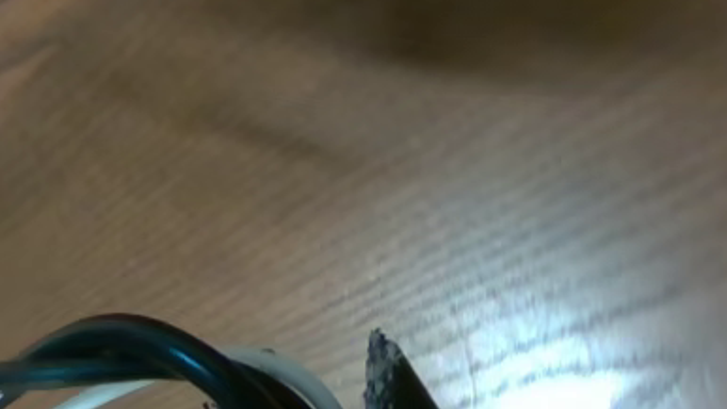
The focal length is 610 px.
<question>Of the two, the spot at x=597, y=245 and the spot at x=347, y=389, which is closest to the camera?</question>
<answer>The spot at x=597, y=245.</answer>
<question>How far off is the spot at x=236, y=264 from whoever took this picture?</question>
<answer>19.8 centimetres.</answer>
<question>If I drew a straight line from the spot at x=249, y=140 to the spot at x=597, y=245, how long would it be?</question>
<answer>10.5 centimetres.</answer>
